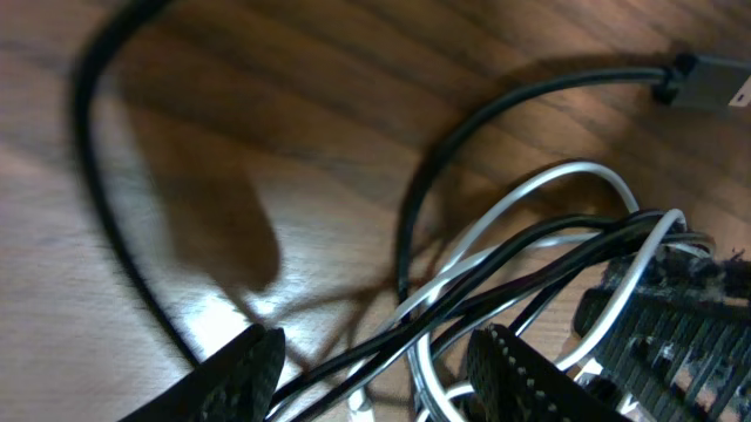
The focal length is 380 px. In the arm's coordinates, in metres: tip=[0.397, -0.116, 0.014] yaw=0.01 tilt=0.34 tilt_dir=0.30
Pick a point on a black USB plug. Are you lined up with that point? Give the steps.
Black USB plug: pixel (708, 86)
Where the gripper would land: (350, 296)
Offset right in the image: about 0.122 m
Offset up in the image: about 0.061 m
Image right, in the arm's axes = (cos(yaw), sin(yaw)) = (cos(0.01), sin(0.01)) = (1.000, 0.010)
Image up, in the arm's axes = (-sin(yaw), cos(yaw)) = (-0.010, 1.000)
Move = offset right * image right + offset up * image up = 0.122 * (1.000, 0.010) + 0.061 * (-0.010, 1.000) = (0.121, 0.062) m
Goal = tip + move = (0.397, -0.116) + (0.121, 0.062) = (0.518, -0.054) m
Distance to move = sqrt(0.121^2 + 0.062^2) = 0.136 m
Lined up (within 0.02 m)? 0.136 >= 0.02, so no
